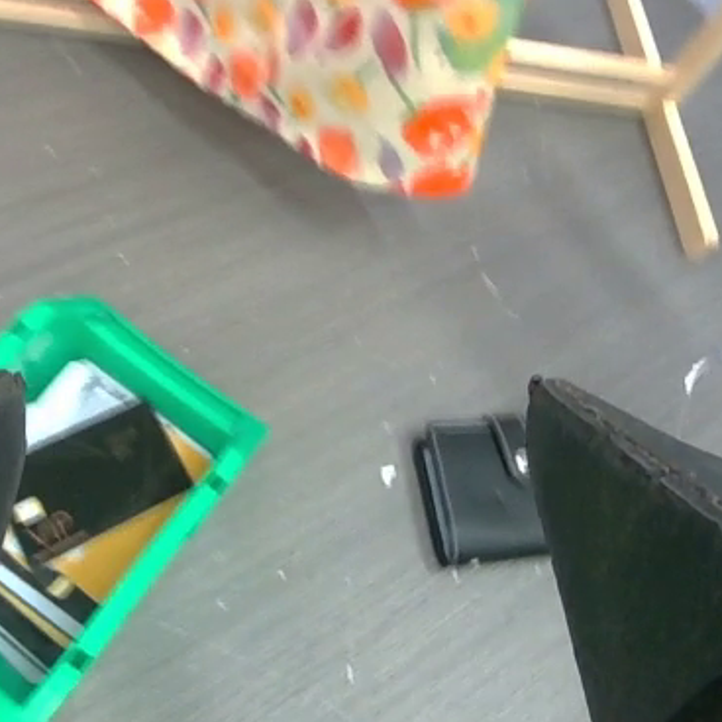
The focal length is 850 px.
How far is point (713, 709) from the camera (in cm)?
8.4
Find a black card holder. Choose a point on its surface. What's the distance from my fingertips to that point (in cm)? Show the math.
Where the fingertips would meet: pixel (273, 390), depth ≈ 14.9 cm
Black card holder: pixel (469, 450), depth ≈ 47.3 cm
Forward = object depth - fingertip depth = 47.3 - 14.9 = 32.4 cm
Right of the fingertips ≈ 10.4 cm
Down from the fingertips ≈ 7.2 cm
Distance = √(forward² + right² + down²) = √(32.4² + 10.4² + 7.2²) = 34.8 cm
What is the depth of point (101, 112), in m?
0.55
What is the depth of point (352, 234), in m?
0.55
